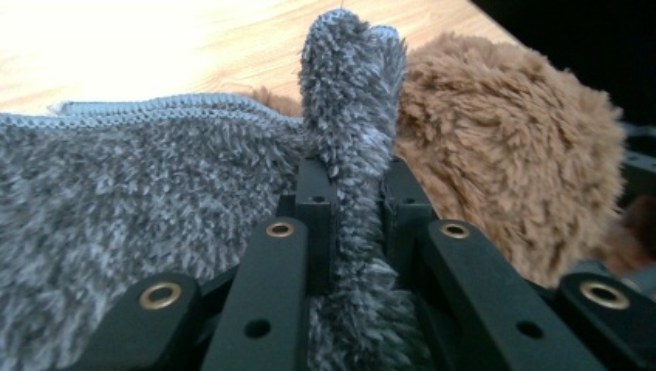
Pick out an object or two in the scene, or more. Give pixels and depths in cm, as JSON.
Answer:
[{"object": "grey cloth", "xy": [140, 186], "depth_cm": 16.1}, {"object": "brown toy", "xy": [502, 146], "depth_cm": 14.8}]

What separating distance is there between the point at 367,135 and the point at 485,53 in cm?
11.2

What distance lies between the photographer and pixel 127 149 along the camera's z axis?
0.572 ft

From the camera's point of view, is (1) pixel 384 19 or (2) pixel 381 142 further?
(1) pixel 384 19

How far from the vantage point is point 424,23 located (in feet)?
1.19

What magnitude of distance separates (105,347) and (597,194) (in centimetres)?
18.4

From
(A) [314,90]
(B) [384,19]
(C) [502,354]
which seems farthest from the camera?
(B) [384,19]

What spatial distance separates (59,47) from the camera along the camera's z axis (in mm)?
227

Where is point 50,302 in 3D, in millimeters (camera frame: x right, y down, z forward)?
(-98, 41, 118)

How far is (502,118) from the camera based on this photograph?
15.0 cm

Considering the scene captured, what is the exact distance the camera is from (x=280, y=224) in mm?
81

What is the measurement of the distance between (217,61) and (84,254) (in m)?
0.18

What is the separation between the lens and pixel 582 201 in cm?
14.8

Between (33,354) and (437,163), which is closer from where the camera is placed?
(33,354)

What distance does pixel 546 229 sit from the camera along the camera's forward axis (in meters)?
0.14

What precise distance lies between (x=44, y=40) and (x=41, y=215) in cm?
15.4

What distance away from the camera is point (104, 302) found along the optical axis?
12.0 centimetres

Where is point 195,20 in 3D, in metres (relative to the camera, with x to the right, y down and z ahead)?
(-0.109, -0.136, 0.274)
